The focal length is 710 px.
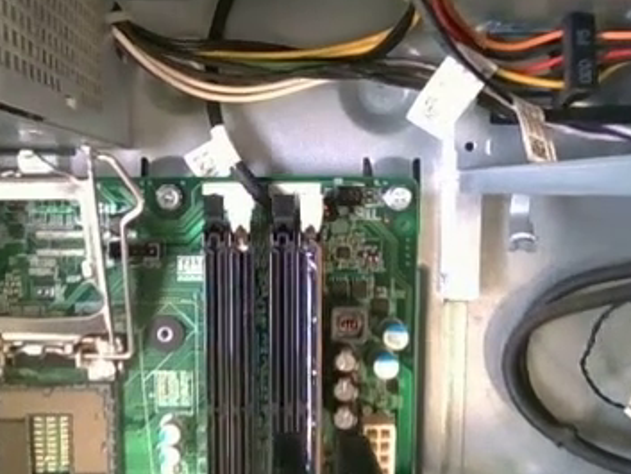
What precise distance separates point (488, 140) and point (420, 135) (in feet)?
0.07

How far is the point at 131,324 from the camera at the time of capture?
0.701 feet

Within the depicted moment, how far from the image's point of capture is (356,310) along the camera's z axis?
0.726 ft

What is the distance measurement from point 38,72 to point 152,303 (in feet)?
0.34

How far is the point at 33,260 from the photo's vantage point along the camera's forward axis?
0.715ft

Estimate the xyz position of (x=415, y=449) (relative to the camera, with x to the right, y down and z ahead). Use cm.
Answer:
(3.3, 7.1, 23.4)

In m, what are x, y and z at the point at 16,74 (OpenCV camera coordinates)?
(-0.052, -0.028, 0.121)

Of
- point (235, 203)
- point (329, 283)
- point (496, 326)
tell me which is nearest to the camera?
point (235, 203)

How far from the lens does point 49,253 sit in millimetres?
218

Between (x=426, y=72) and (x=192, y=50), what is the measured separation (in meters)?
0.07

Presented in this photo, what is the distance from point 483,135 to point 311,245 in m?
0.07

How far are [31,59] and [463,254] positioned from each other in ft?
0.50

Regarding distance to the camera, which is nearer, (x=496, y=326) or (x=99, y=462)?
(x=99, y=462)

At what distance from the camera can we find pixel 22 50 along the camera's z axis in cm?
12.4

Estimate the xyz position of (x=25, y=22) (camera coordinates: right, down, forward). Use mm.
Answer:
(-53, -39, 127)

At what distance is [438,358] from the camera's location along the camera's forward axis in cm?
24.2

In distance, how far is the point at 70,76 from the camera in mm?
157

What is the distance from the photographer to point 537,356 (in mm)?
249

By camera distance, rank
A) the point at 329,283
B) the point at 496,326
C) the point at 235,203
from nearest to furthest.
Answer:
the point at 235,203
the point at 329,283
the point at 496,326

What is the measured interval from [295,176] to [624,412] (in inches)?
5.58

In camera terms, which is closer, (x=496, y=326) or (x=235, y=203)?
(x=235, y=203)

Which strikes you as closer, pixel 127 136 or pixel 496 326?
pixel 127 136

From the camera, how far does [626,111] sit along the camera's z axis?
214 mm
